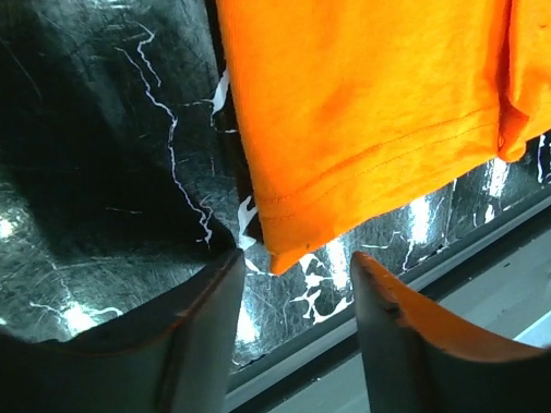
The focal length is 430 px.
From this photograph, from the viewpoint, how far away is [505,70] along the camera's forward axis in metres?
0.17

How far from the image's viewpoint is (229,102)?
12.3 centimetres

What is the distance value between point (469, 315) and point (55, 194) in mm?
261

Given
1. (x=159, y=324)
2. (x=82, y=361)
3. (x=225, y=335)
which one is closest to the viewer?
(x=82, y=361)

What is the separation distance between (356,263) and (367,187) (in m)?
0.03

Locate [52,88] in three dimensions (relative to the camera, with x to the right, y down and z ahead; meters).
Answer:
(-0.051, -0.027, 0.100)

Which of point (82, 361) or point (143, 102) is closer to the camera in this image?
point (82, 361)

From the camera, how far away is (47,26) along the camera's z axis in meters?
0.09

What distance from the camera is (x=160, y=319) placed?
0.09 m

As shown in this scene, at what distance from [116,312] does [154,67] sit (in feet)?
0.26

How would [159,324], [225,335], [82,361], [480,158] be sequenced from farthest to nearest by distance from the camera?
[480,158] → [225,335] → [159,324] → [82,361]

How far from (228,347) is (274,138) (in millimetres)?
65

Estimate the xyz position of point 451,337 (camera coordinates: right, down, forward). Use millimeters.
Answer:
(32, 24, 75)

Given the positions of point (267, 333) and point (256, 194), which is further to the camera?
point (267, 333)

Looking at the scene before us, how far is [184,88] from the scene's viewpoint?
114 mm

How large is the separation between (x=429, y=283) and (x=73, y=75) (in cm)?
21.7

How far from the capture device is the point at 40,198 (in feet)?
0.36

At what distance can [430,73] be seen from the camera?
0.15 metres

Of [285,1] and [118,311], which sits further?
[118,311]

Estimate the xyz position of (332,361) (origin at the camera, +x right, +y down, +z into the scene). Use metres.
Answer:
(0.031, 0.084, 0.228)

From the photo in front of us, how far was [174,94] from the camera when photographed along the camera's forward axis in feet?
0.37

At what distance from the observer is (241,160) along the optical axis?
0.13m

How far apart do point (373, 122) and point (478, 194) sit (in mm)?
100
